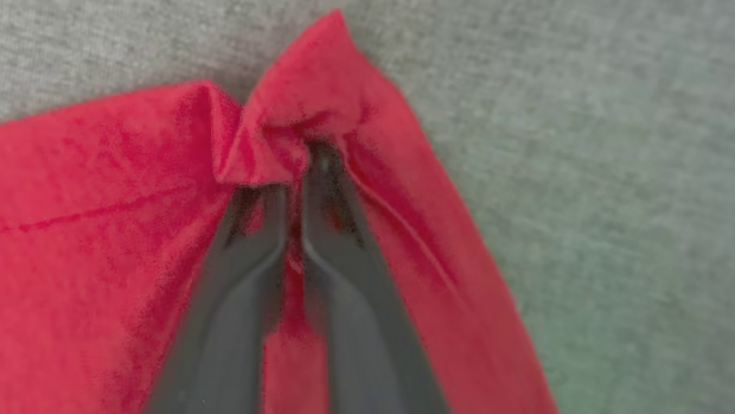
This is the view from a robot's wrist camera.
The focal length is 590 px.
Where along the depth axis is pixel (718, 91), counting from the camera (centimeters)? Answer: approx. 9.0 centimetres
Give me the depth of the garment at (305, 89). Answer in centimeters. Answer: approx. 8.2 centimetres
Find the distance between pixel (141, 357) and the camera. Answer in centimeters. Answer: approx. 9.4 centimetres
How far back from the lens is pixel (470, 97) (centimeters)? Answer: approx. 8.7 centimetres
